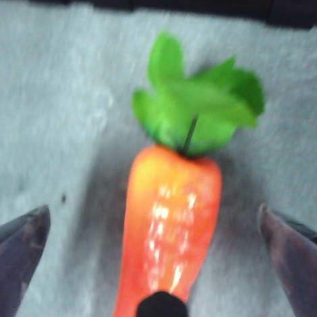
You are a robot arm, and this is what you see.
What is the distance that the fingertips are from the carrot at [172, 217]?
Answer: 1.7 cm
